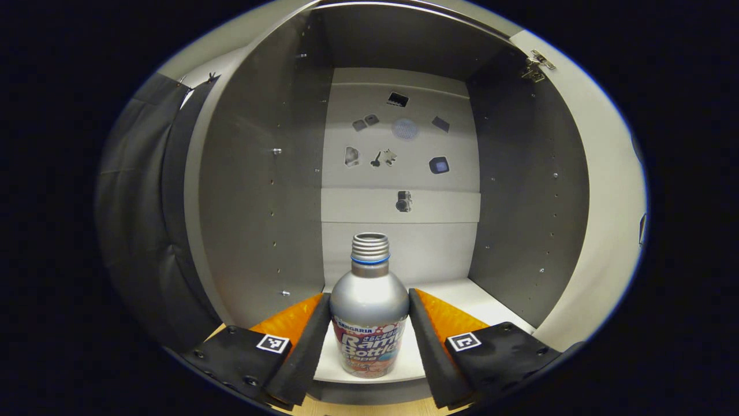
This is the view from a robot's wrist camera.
point (411, 147) depth estimate:
37 cm
how much farther point (413, 214) is than point (294, 230):
15 cm
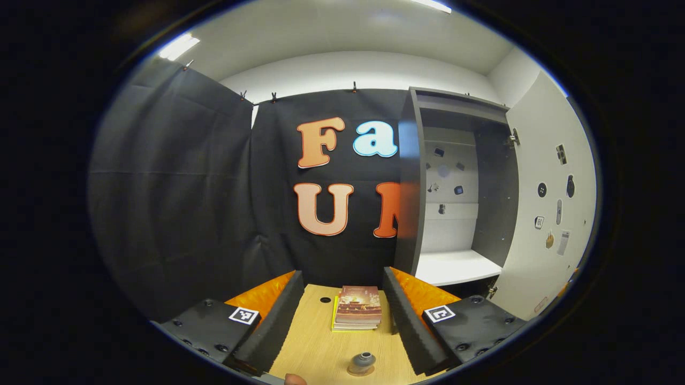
point (411, 303) depth estimate:
9 cm
how much farther point (334, 199) is than point (411, 112):
49 cm
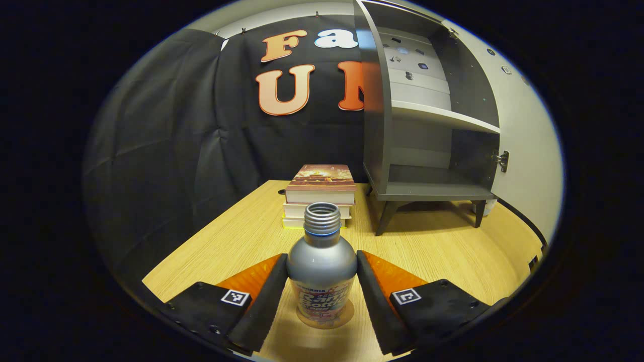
point (413, 121) depth estimate:
48 cm
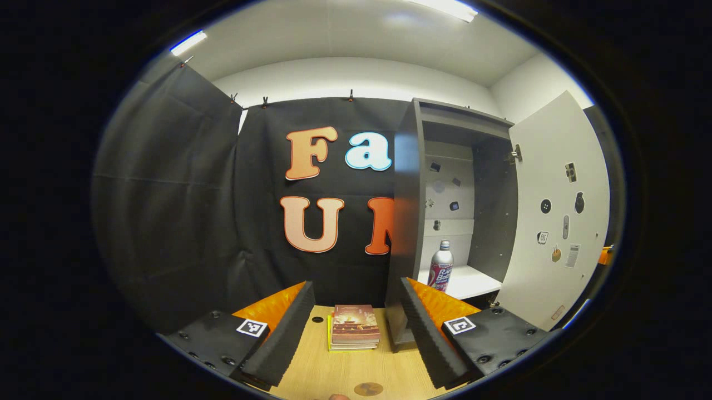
point (461, 196) depth estimate:
68 cm
